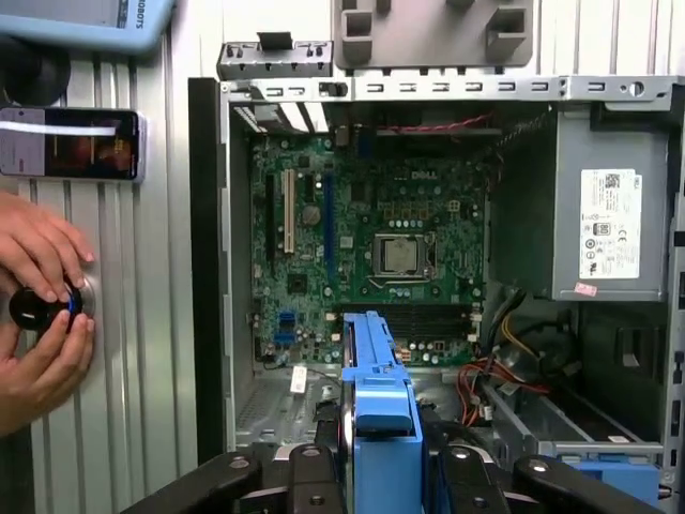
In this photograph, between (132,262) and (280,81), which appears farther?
(132,262)

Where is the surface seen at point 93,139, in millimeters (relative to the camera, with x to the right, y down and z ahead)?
(-271, -134, 457)

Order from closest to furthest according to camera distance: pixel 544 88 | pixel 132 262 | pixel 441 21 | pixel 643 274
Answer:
pixel 544 88, pixel 643 274, pixel 441 21, pixel 132 262

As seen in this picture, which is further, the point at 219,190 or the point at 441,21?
the point at 441,21

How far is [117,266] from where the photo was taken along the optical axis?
0.478 meters

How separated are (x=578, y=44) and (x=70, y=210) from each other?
0.587 metres

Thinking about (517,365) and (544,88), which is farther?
(517,365)

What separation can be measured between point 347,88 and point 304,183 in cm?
16.5

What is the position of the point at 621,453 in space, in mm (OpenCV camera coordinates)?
(206, 141, 308)

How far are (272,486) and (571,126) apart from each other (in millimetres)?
302

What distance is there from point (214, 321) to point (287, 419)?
119mm

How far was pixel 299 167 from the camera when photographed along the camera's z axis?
44.5 cm

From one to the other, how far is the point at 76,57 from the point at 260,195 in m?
0.260

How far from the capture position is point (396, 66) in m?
0.448

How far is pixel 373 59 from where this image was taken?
1.463 ft

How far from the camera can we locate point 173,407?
1.594ft

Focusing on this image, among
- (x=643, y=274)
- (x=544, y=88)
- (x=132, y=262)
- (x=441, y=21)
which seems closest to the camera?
(x=544, y=88)

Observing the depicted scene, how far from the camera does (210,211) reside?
0.970ft

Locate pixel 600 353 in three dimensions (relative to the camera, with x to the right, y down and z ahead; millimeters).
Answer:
(253, 90, 410)

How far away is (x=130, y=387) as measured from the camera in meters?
0.486

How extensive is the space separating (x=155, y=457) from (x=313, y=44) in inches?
18.63

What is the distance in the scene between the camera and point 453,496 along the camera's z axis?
3.67 inches

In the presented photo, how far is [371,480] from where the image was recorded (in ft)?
0.412
